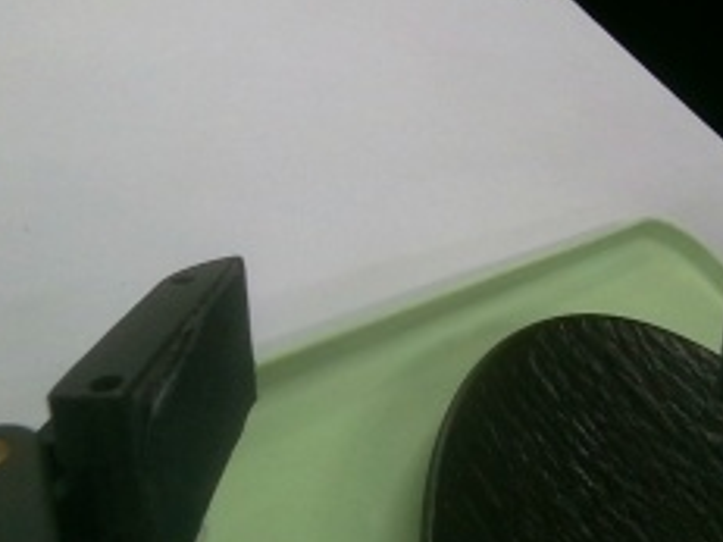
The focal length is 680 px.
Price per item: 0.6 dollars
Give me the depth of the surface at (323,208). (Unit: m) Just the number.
0.252
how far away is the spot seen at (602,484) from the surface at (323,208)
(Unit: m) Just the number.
0.133
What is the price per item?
The price is 0.6 dollars per item.
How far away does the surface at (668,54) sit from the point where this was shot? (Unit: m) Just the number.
1.115
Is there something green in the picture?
Yes, there is a light green item with a raised rim.
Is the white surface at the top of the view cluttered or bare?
The white surface is bare.
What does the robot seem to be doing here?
Reaching toward a dark, rounded object
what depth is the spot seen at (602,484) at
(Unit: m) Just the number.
0.191
